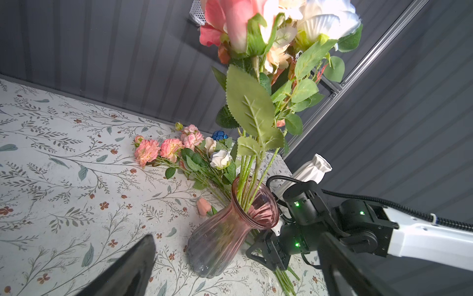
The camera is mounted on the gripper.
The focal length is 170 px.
Q: How would the fingertips need to move, in millimeters along the camera axes x right, y down, z forward, to reach the vase? Give x, y, z.
A: (-34, 104, 211)
Q: How would the fingertips need to move, in millimeters along the camera axes x right, y down, z forward, to reach the pink rose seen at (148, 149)? Give x, y, z.
A: (-231, -48, 342)
